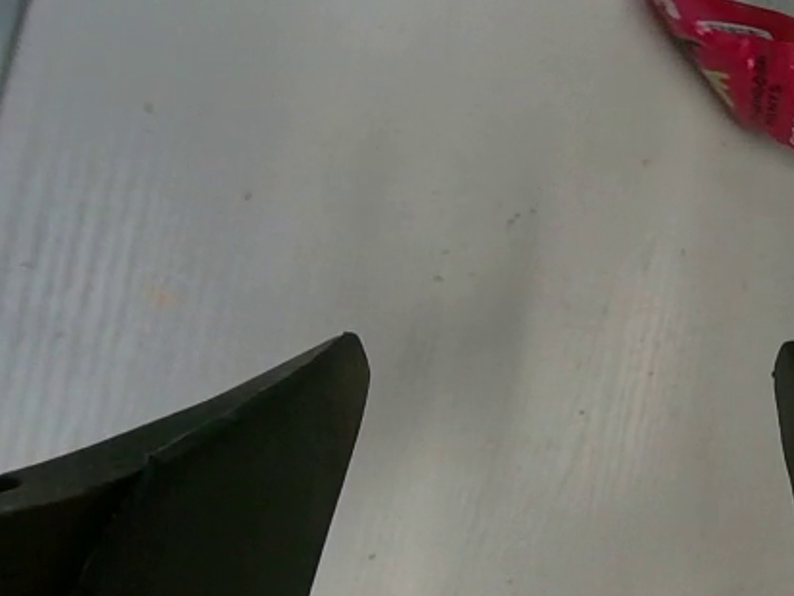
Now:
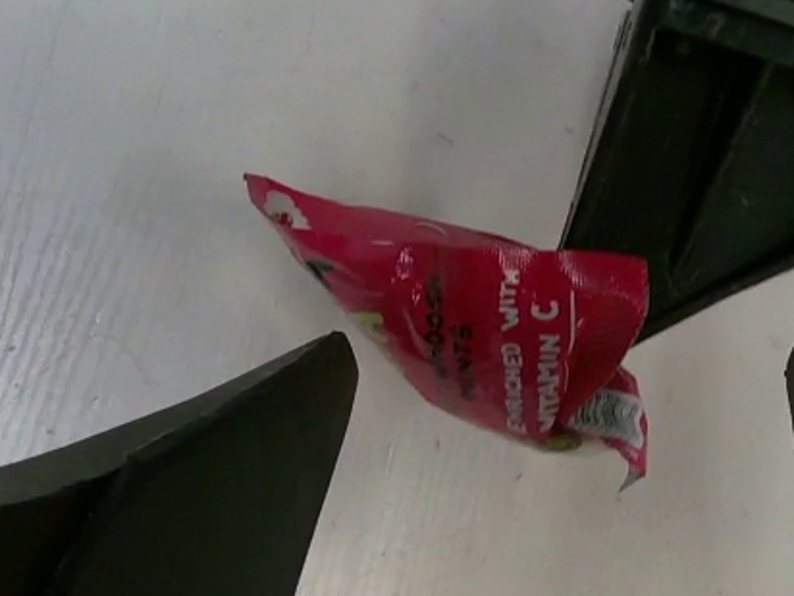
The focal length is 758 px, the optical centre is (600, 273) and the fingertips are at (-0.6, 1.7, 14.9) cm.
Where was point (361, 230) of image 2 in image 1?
[714, 18]
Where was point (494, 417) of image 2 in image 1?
[783, 136]
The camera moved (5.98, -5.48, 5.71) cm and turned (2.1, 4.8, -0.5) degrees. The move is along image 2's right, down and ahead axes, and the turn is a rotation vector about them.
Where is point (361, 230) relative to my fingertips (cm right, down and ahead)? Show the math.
In image 1: (714, 18)
Lens distortion: small
Corrected for the turn = (714, 18) rotated by (-2.1, -4.8, 0.5) degrees = (651, 51)
Disparity in x = 651 - 361 = 290 px
Pixels from centre = 651 - 600 = 51 px
Depth = (focal length * move right - pixels from centre * move ahead) / disparity = (758 * 5.98 - 51 * 5.71) / 290 = (4532.84 - 291.21) / 290 = 4241.63 / 290 = 14.6 cm
Right of the camera = (x - centre x) * depth / focal length = (361 - 600) * 14.6 / 758 = -4.6 cm
Down from the camera = (y - centre y) * depth / focal length = (230 - 273) * 14.6 / 758 = -0.8 cm
Offset = (right, down, depth) - fingertips = (-4.6, -0.8, 14.6) - (-0.6, 1.7, 14.9) = (-4.0, -2.5, -0.3) cm
Between the fingers? no
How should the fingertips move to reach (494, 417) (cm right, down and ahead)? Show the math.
In image 1: (783, 136)
Lens distortion: small
Corrected for the turn = (783, 136) rotated by (-2.1, -4.8, 0.5) degrees = (717, 168)
Disparity in y = 168 - 417 = -249 px
Pixels from centre = 168 - 273 = -105 px
Depth = (focal length * move down - pixels from centre * move ahead) / disparity = (758 * (-5.48) - (-105) * 5.71) / (-249) = (-4153.84 - (-599.55)) / (-249) = -3554.29 / (-249) = 14.3 cm
Right of the camera = (x - centre x) * depth / focal length = (494 - 600) * 14.3 / 758 = -2.0 cm
Down from the camera = (y - centre y) * depth / focal length = (417 - 273) * 14.3 / 758 = 2.7 cm
Offset = (right, down, depth) - fingertips = (-2.0, 2.7, 14.3) - (-0.6, 1.7, 14.9) = (-1.4, 1.0, -0.6) cm
Between the fingers? yes
